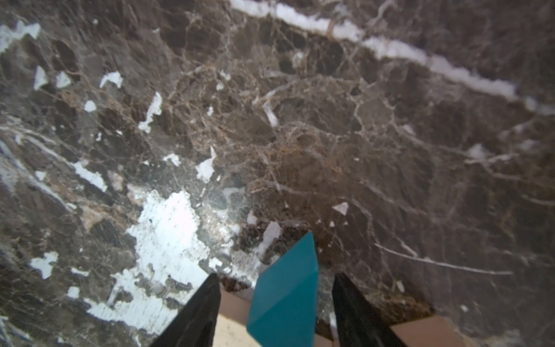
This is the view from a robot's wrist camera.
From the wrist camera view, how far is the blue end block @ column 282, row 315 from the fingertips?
Roughly 1.6 cm
